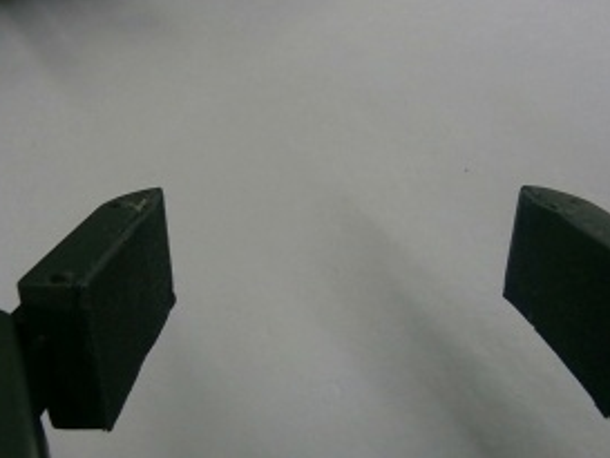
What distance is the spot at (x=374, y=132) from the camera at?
19.4 centimeters.

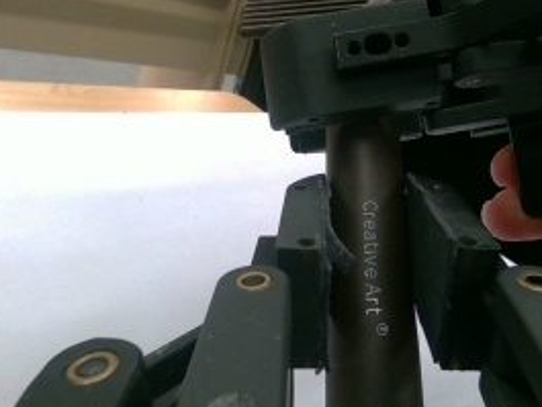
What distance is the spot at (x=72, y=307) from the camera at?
19.8 centimeters.

